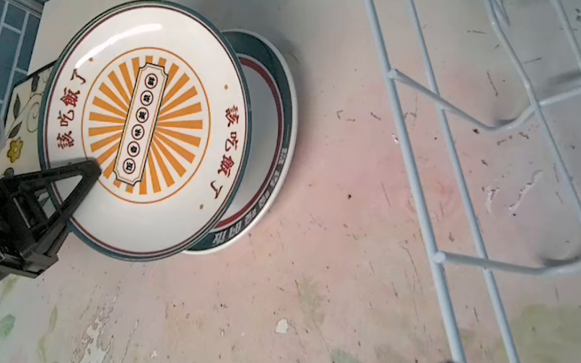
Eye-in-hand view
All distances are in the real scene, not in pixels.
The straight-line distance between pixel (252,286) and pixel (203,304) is 55 mm.
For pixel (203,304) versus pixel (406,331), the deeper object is pixel (203,304).
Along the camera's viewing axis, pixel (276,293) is 408 mm out.
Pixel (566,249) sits 313 mm from the camera.
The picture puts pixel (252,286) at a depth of 422 mm.
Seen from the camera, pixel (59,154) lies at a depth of 380 mm.
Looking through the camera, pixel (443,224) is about 351 mm away.
